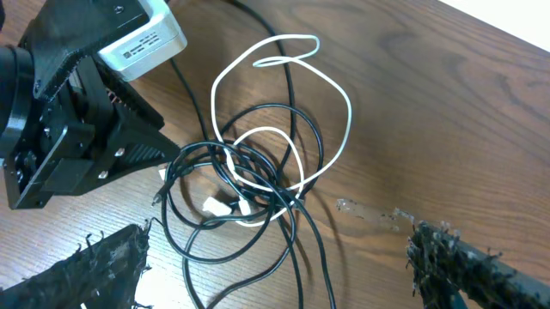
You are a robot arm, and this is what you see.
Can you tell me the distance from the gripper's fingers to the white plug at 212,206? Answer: 22.1 cm
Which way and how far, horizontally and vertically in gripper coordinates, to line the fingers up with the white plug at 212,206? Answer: left: 6.6 cm, then down: 10.9 cm
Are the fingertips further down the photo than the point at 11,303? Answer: no
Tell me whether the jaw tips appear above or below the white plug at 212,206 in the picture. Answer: below
